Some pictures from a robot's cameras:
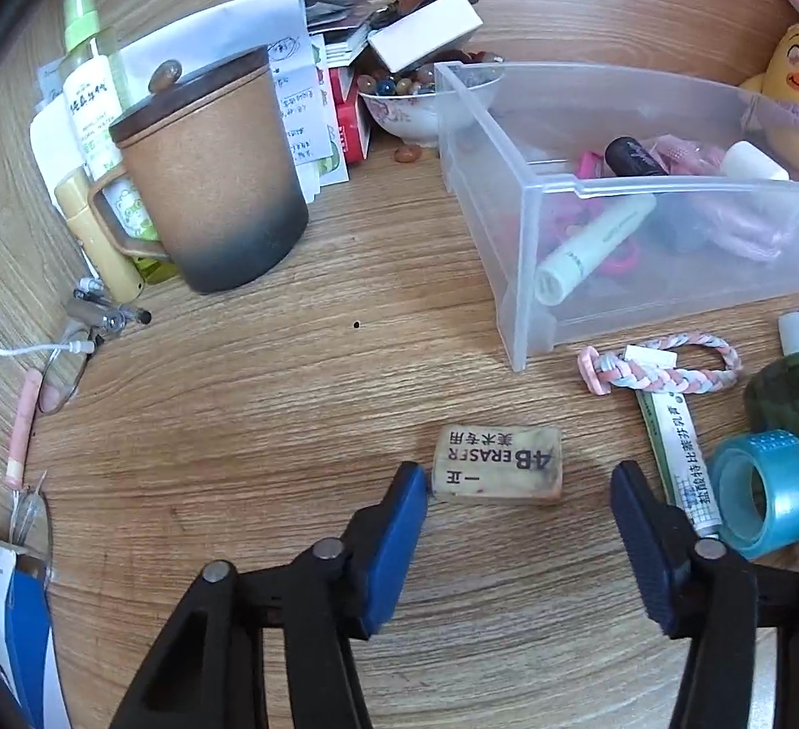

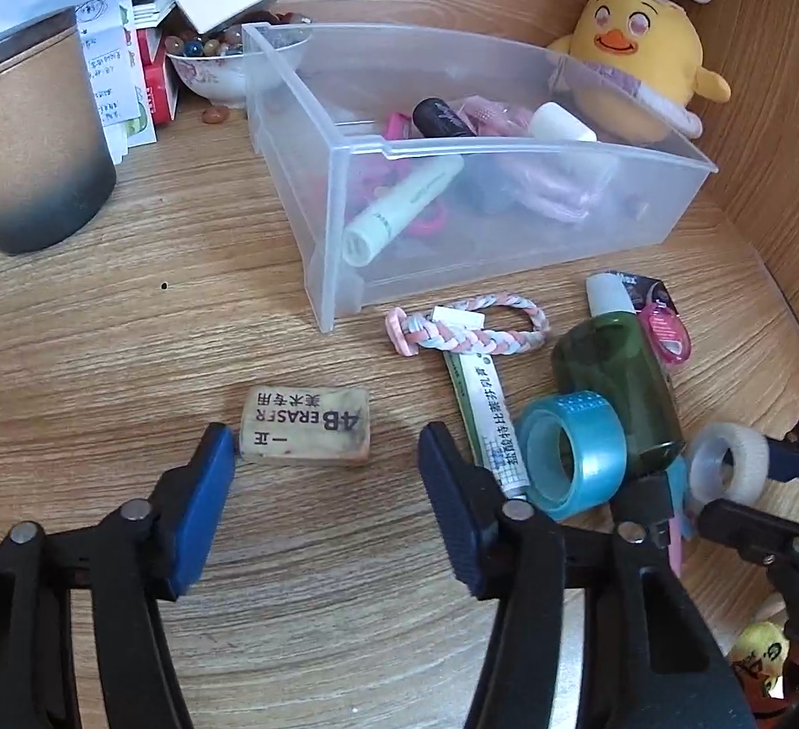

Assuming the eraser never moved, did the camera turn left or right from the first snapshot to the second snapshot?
Right

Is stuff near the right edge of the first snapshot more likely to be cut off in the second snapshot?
No

